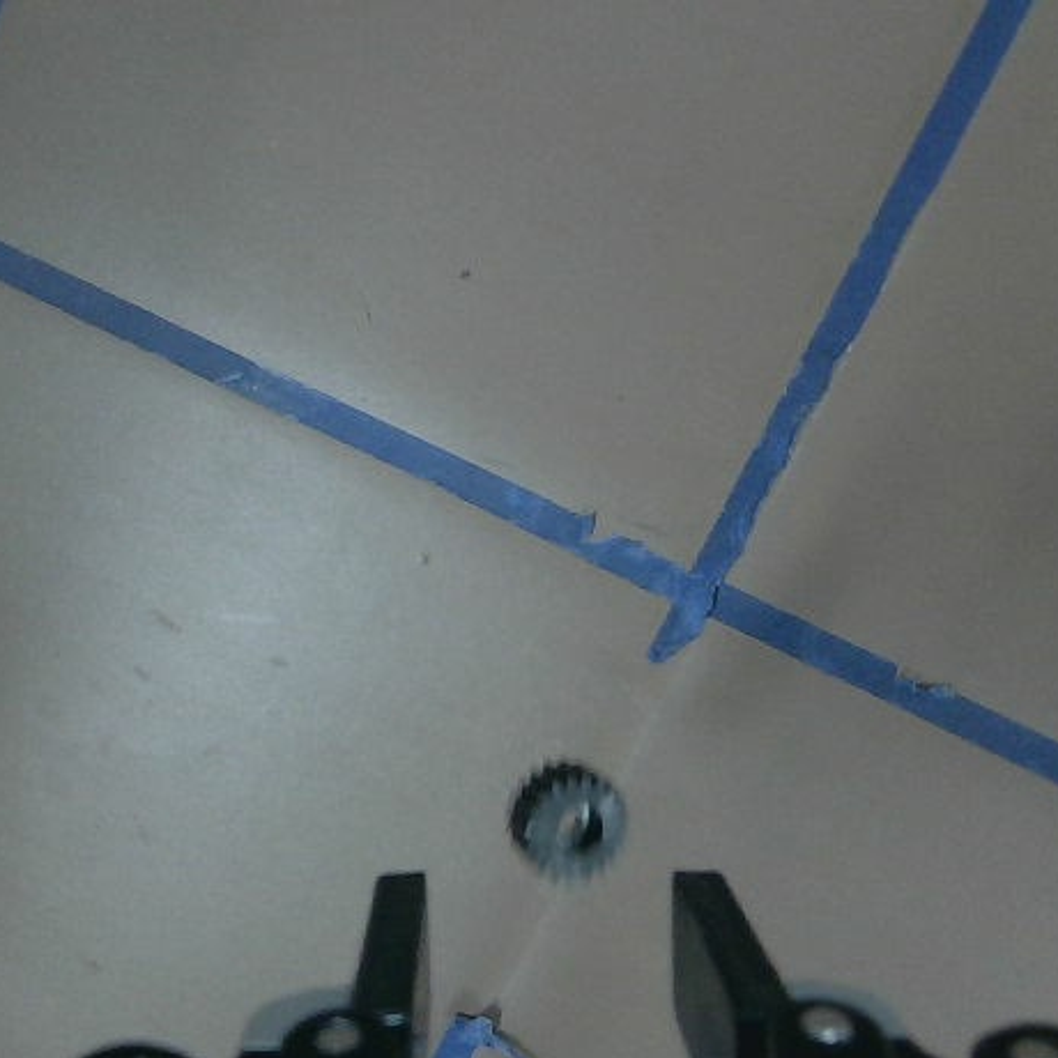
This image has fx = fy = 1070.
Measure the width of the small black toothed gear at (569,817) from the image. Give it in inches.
1.2
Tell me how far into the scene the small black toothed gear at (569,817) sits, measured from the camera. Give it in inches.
11.8
